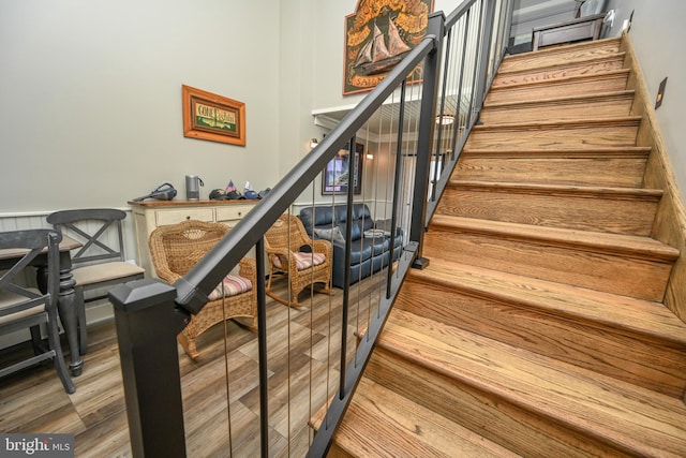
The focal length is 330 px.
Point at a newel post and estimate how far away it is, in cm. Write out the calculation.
Location: (427, 132)
Opposite edges: (416, 267), (440, 12)
Span in the image = √((440 - 416)² + (267 - 12)²) = 256 px
Real span ≈ 99.3 cm
Depth = focal length · real span / span in the image = 330 · 99.3 / 256 = 128.0 cm
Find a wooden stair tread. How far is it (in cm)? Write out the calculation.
Location: (563, 236)
Opposite edges: (432, 219), (679, 253)
Span in the image = √((679 - 432)² + (253 - 219)²) = 249 px
Real span ≈ 92.3 cm
Depth = focal length · real span / span in the image = 330 · 92.3 / 249 = 122.3 cm
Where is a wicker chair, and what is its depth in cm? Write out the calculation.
Location: (184, 256)
Opposite edges: (169, 225), (251, 329)
Span in the image = √((251 - 169)² + (329 - 225)²) = 132 px
Real span ≈ 89.2 cm
Depth = focal length · real span / span in the image = 330 · 89.2 / 132 = 223.0 cm
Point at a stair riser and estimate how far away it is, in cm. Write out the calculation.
Location: (552, 263)
Opposite edges: (426, 239), (666, 282)
Span in the image = √((666 - 426)² + (282 - 239)²) = 244 px
Real span ≈ 92.5 cm
Depth = focal length · real span / span in the image = 330 · 92.5 / 244 = 125.1 cm
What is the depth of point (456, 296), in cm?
123.0
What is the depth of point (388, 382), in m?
1.155
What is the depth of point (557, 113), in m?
1.756
